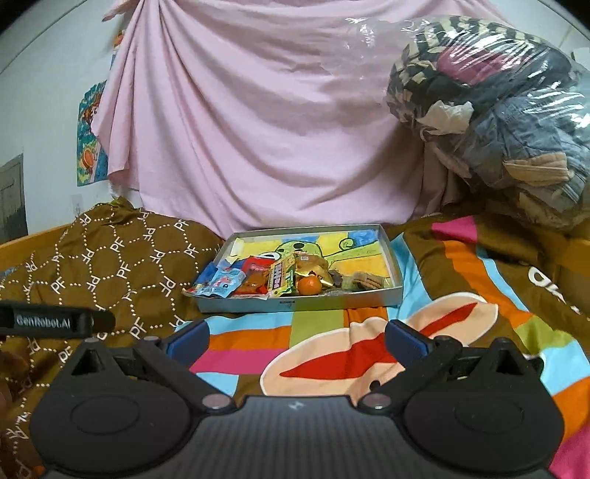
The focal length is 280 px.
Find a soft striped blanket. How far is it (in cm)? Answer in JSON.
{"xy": [325, 324], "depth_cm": 39.8}
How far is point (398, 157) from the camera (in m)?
0.633
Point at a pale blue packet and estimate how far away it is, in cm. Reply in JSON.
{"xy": [223, 282], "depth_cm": 44.5}
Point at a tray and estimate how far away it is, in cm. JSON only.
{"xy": [387, 255], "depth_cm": 52.8}
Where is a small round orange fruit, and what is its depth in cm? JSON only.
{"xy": [309, 286], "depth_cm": 40.9}
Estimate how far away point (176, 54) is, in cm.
56.8
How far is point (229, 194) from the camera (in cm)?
64.7
